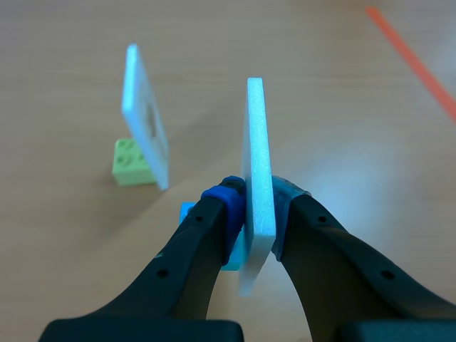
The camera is 7.5 inches above the work surface.
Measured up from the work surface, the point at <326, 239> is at 4.5 inches.
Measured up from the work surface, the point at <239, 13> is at 0.0 inches.
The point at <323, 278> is 4.2 inches above the work surface.
